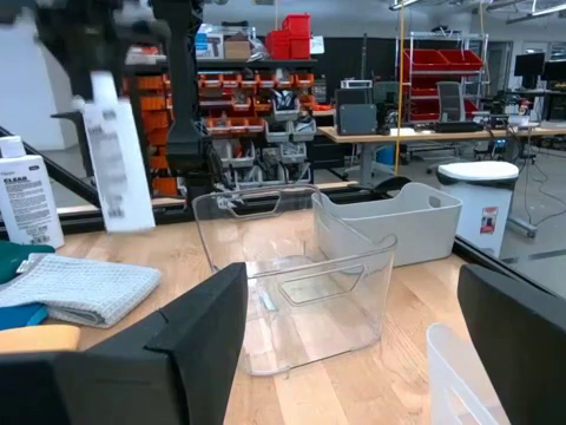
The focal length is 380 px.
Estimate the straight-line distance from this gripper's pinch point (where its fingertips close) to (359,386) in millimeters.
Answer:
255

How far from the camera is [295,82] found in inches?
109.43

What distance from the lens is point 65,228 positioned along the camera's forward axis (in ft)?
2.44

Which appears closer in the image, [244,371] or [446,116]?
[244,371]

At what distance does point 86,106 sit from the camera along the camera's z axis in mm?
458

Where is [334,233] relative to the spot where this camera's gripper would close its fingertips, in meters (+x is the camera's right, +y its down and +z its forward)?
(0.049, 0.009, 0.410)

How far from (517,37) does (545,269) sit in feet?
11.18

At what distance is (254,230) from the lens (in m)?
0.68

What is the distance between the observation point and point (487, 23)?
423.7 cm

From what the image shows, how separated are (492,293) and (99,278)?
51.6 centimetres

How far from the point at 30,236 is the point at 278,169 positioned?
2381 mm

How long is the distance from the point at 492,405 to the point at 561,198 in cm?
395.1

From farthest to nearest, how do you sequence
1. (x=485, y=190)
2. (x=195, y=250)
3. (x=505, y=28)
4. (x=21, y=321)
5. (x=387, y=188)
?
(x=505, y=28) > (x=485, y=190) > (x=387, y=188) > (x=195, y=250) > (x=21, y=321)

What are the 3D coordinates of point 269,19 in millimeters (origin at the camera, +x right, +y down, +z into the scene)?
(-136, -2083, 4144)

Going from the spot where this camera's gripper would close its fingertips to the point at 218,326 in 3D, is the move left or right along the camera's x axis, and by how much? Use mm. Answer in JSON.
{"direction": "left", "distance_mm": 35}

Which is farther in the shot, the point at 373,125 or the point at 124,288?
the point at 373,125

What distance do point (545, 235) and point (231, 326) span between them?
10.484ft

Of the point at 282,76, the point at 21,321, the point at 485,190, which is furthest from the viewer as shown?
the point at 282,76

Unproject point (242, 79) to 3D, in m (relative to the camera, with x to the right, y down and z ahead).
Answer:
(-0.282, -0.949, 2.771)

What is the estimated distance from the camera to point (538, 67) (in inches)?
153.92

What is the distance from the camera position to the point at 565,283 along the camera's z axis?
2.00 m

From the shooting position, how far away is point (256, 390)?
0.33 meters

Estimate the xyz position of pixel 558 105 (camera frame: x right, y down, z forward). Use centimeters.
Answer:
(315.2, -122.6, 403.3)

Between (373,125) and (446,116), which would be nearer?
(373,125)

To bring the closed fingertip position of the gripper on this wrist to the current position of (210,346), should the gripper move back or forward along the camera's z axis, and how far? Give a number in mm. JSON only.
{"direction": "back", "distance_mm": 29}

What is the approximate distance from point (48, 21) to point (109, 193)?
188 mm

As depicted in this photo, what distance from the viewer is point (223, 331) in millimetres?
85
